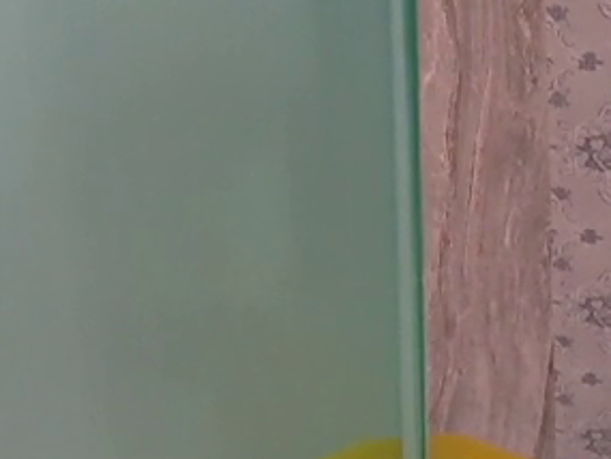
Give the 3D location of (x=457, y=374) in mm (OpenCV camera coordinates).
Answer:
(75, 71, 412)

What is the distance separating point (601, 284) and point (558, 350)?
7.0 cm

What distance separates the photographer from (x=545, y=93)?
1.470ft

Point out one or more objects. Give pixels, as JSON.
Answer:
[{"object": "paper box", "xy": [65, 119]}]

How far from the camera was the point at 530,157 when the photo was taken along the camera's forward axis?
0.447 metres

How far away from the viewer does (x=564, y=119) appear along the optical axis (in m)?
0.483

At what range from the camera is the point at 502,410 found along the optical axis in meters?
0.478

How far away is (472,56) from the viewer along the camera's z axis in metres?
0.365

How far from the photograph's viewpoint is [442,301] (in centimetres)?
38.4

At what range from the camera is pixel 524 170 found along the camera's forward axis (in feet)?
1.447

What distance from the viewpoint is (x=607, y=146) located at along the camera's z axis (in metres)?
0.476

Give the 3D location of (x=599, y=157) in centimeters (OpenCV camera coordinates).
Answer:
(17.6, -4.3, 48.3)

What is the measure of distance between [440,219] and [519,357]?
0.152 m
